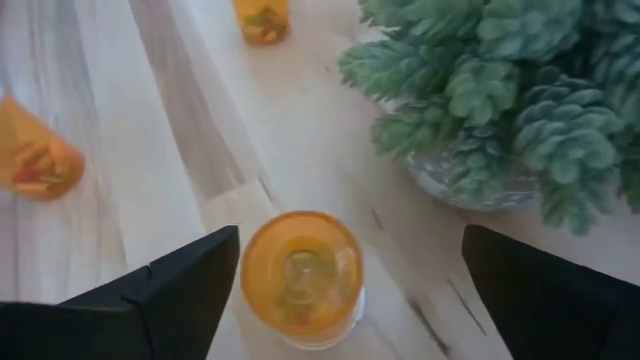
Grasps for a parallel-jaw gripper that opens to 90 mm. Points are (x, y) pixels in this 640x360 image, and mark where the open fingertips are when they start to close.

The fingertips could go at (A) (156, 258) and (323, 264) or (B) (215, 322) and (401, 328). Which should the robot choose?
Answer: B

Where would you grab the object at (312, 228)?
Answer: [[235, 327], [379, 252]]

